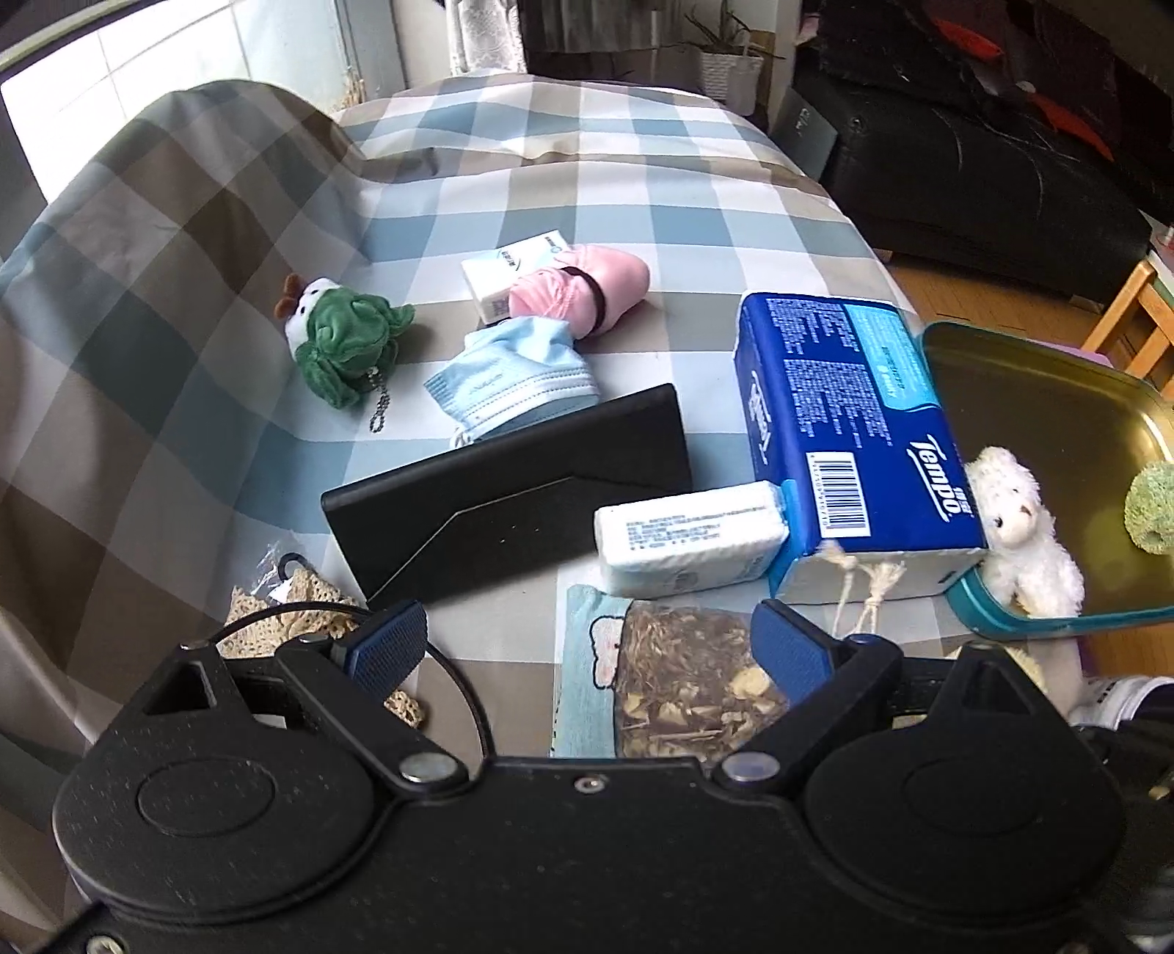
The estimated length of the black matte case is 15.6 centimeters.
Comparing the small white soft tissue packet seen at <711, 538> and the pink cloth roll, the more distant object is the pink cloth roll.
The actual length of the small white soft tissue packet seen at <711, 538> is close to 7.2 centimeters.
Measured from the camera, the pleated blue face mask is 25.8 centimeters away.
